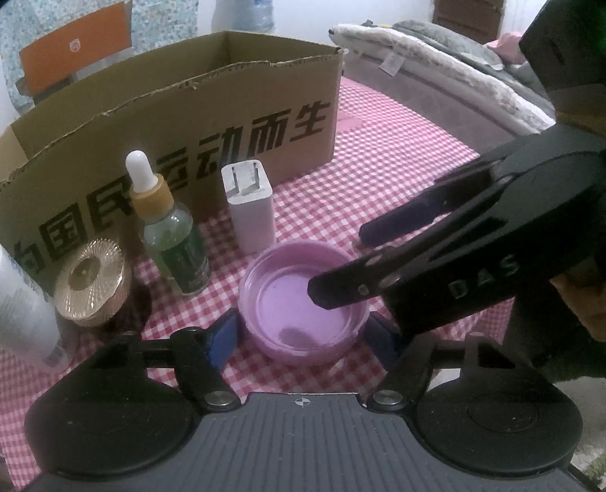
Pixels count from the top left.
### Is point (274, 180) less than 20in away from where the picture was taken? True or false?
True

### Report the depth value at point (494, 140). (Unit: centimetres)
Around 45.5cm.

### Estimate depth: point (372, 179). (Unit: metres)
The camera is 0.238m from point (372, 179).

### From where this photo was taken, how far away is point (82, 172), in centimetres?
The camera is 11.5cm from point (82, 172).

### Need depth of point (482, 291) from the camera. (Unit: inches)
That's 2.6in.

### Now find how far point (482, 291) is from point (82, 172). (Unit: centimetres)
My estimate is 18.4cm.

